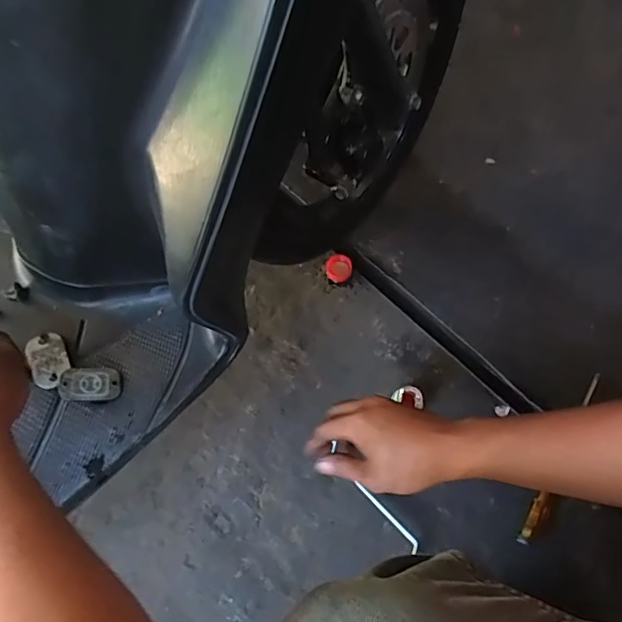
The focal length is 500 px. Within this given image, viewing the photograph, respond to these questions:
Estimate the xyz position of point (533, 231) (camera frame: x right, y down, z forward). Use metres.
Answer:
(0.381, -0.132, 0.862)

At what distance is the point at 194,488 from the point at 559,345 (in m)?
0.54

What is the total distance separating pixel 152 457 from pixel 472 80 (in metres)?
0.87

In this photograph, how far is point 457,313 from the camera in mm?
733

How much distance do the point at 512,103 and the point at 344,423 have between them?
819 millimetres

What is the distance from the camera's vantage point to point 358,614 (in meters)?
0.22

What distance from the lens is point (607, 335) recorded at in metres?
0.69

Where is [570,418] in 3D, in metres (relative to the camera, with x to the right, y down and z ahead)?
(0.205, 0.086, 0.382)

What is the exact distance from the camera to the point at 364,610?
0.22 m

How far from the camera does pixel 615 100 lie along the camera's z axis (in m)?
0.97

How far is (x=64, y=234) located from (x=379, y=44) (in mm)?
324

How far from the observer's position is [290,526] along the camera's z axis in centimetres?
62.3

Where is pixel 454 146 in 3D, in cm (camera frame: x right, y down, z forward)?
(25.5, -28.4, 91.1)

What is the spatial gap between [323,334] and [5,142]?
47.5 centimetres

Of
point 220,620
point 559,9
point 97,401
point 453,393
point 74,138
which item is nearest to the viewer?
point 74,138

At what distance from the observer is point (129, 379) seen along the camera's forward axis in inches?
17.89

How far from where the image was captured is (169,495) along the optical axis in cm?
65.1

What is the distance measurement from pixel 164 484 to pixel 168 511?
0.04 metres

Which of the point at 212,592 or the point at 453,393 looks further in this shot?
the point at 453,393

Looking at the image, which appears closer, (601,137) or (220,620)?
(220,620)

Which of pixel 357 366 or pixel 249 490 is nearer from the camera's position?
pixel 249 490

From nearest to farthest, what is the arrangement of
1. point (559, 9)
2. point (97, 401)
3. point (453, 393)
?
1. point (97, 401)
2. point (453, 393)
3. point (559, 9)

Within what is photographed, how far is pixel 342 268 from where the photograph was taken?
0.76 m
